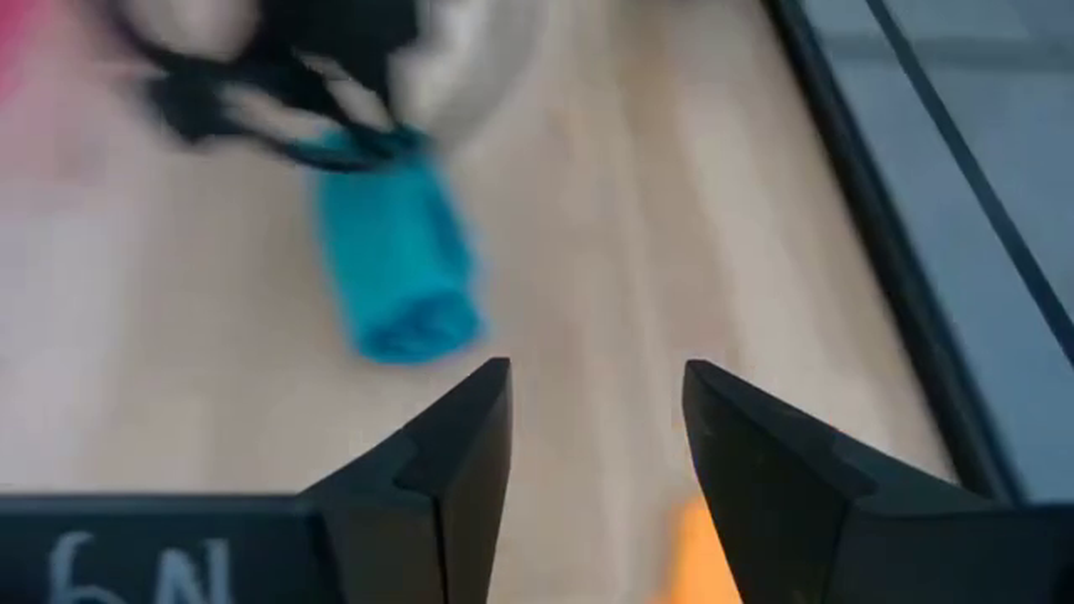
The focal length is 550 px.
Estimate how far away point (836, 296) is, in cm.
34.2
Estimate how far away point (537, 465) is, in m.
0.273
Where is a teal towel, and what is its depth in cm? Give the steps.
Location: (393, 237)
Edges: (371, 172), (430, 360)
Span in the image = sqrt((430 - 371)^2 + (360 - 172)^2) = 197 px
Real span: about 10.8 cm
Distance = focal length * real span / span in the image = 550 * 10.8 / 197 = 30.2 cm
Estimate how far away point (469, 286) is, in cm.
28.2
